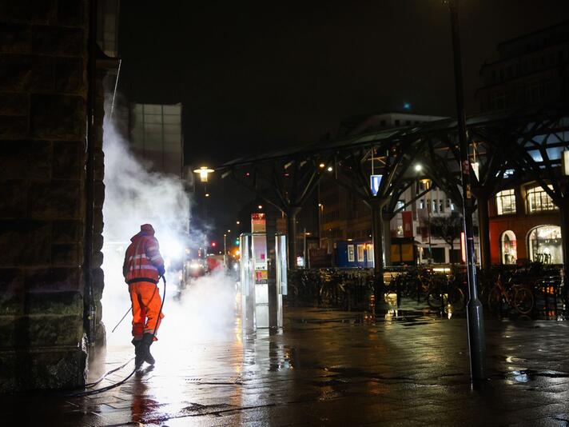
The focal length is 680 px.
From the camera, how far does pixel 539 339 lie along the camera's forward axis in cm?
1273

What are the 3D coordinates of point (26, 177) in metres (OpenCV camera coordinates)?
(-3.11, -0.43, 8.28)

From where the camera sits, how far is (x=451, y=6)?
8846 millimetres

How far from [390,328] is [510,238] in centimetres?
5217

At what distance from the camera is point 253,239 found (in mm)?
15687

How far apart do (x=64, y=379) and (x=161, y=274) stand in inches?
102

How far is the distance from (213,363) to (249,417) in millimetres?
3998

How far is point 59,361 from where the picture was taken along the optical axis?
8.09m

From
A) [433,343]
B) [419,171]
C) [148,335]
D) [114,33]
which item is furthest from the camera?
[419,171]

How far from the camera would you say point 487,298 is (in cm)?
2015

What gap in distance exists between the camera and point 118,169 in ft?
93.0

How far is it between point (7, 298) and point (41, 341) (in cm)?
64

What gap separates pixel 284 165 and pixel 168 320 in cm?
1667

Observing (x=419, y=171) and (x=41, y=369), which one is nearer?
(x=41, y=369)

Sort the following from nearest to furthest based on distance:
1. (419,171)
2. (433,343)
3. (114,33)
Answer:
(433,343) < (114,33) < (419,171)

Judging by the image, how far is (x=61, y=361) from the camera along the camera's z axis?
8.09 meters

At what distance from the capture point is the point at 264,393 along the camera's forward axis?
25.2ft

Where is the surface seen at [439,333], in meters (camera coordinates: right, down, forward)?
(3.26, 2.52, 14.29)

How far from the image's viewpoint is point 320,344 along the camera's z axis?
41.9 ft

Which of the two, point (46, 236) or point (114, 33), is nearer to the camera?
point (46, 236)

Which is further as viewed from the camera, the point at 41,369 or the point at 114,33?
the point at 114,33

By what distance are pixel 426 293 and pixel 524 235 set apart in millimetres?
42474

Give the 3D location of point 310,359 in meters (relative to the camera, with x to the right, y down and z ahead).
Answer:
(0.41, 2.27, 10.62)
